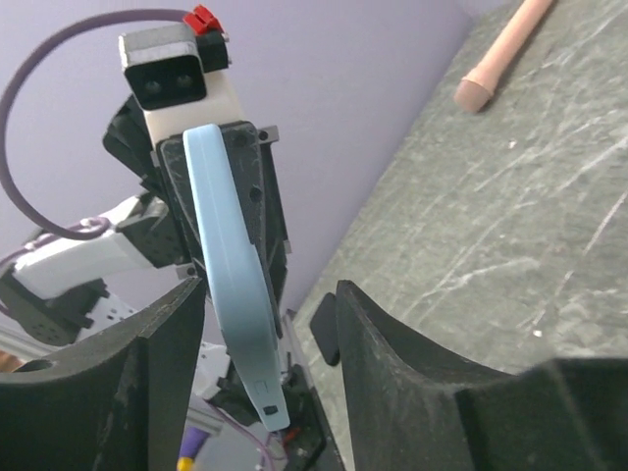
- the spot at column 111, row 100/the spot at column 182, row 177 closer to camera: spot at column 182, row 177
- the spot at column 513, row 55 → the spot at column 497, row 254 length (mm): 327
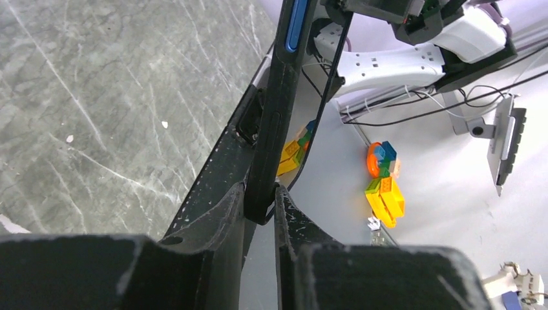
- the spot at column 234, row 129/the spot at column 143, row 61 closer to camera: spot at column 143, row 61
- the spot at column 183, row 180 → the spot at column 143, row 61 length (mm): 159
